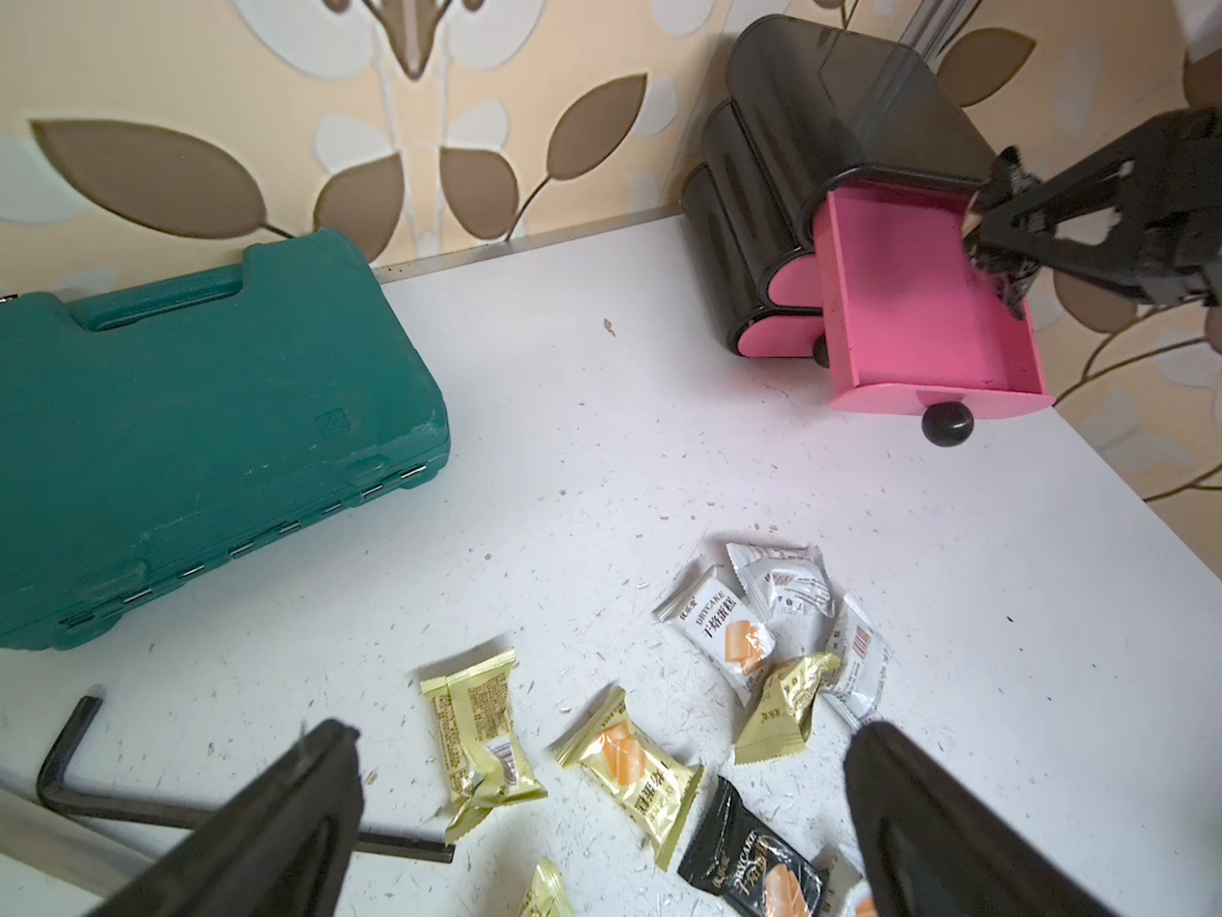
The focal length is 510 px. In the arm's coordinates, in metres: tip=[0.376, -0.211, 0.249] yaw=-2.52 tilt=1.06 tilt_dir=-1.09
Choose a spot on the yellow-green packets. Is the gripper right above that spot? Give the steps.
Yellow-green packets: pixel (485, 743)
Going straight down, the gripper lands at: (514, 789)
Offset right in the image: about -0.018 m
Offset up in the image: about 0.019 m
Image right, in the arm's axes = (cos(yaw), sin(yaw)) = (cos(-2.52), sin(-2.52)) = (-0.813, -0.582)
Image up, in the arm's axes = (-sin(yaw), cos(yaw)) = (0.582, -0.813)
Move = offset right * image right + offset up * image up = -0.018 * (-0.813, -0.582) + 0.019 * (0.582, -0.813) = (0.026, -0.005) m
Goal = tip + move = (0.376, -0.211) + (0.026, -0.005) = (0.402, -0.216) m
Length of the move = sqrt(0.026^2 + (-0.005)^2) = 0.026 m
Lined up (within 0.02 m)? 0.026 >= 0.02, so no
